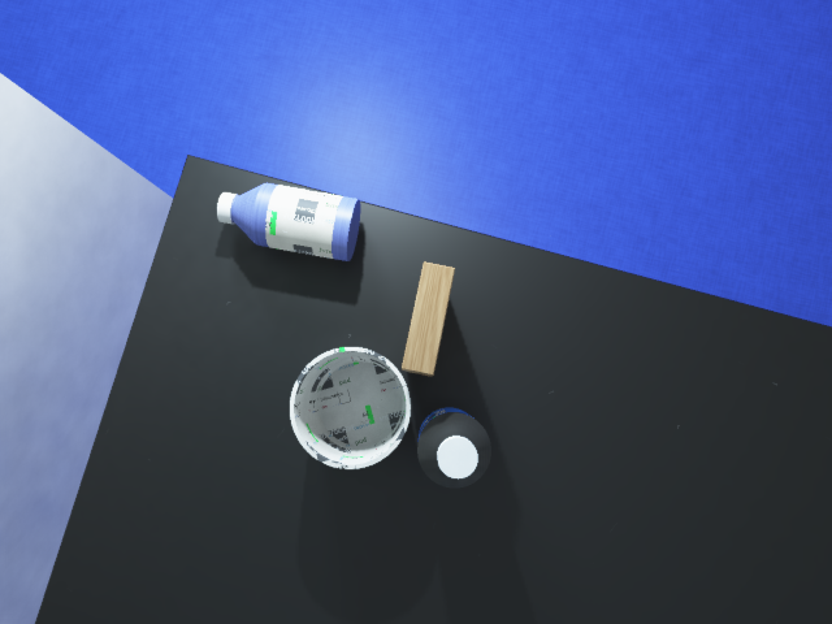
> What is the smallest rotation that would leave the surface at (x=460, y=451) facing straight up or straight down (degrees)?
0 degrees.
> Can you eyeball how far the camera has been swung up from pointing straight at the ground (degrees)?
6 degrees.
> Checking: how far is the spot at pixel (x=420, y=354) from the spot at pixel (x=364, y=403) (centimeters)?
16cm.
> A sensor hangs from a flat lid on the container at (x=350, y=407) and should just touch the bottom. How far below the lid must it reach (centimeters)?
9cm.
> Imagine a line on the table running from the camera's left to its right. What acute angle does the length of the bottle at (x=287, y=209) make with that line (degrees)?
10 degrees.
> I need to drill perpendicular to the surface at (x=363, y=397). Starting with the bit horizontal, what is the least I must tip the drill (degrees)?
90 degrees.
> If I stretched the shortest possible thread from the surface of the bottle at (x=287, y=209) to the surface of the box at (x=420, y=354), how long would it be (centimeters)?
8cm.
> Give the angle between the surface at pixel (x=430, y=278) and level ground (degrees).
0 degrees.
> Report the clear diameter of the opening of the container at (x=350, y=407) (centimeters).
10cm.
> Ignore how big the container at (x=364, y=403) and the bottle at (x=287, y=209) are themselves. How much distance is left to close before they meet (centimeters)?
9cm.
